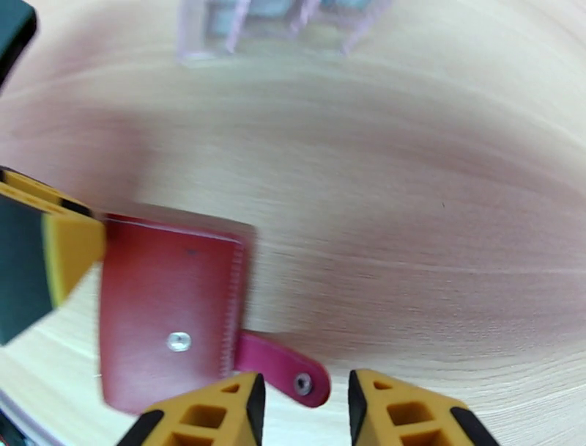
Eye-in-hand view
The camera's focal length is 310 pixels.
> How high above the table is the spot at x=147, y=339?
About 0.6 inches
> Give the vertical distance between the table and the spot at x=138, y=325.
About 0.6 inches
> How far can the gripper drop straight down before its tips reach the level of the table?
About 1.9 inches
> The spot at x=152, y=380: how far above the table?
About 0.6 inches
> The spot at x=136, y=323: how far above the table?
About 0.6 inches
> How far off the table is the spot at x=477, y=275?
About 0.0 inches
